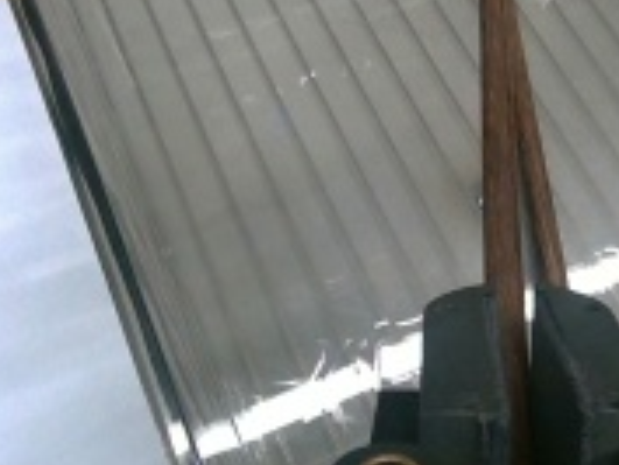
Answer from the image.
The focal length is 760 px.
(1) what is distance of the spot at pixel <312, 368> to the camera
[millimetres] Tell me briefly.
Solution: I'd say 168 millimetres.
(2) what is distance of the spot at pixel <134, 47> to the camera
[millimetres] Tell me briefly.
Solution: I'd say 213 millimetres.
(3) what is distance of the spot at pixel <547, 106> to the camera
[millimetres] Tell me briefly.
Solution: I'd say 194 millimetres.
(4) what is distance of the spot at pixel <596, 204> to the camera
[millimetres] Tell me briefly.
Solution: I'd say 180 millimetres.
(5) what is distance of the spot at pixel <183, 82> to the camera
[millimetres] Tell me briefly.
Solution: I'd say 207 millimetres.
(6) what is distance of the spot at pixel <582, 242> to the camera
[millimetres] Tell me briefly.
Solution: I'd say 175 millimetres.
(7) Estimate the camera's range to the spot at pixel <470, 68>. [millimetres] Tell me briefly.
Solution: I'd say 202 millimetres.
